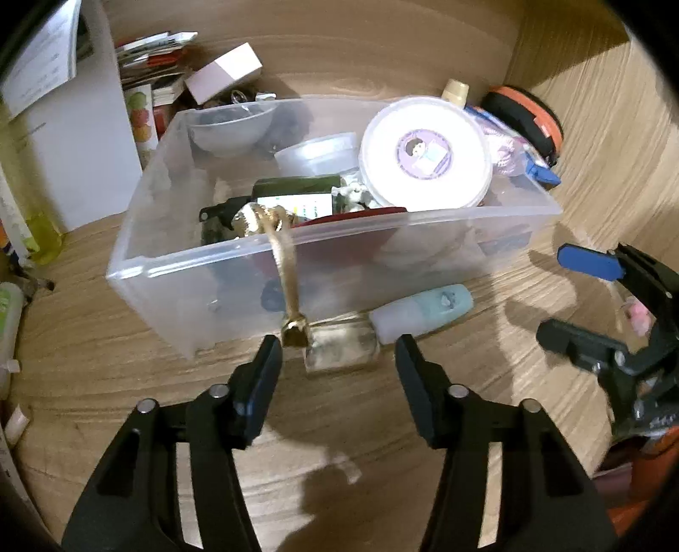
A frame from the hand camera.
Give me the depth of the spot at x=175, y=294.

7.7 cm

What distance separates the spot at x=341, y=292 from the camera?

12.3 cm

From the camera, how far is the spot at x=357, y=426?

11.3 cm

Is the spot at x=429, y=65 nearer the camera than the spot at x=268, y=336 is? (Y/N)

N

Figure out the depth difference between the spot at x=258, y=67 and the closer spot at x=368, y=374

4.9 cm

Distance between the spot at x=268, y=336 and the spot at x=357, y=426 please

6.2 cm

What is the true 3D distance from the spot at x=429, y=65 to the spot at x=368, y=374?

41.6 cm

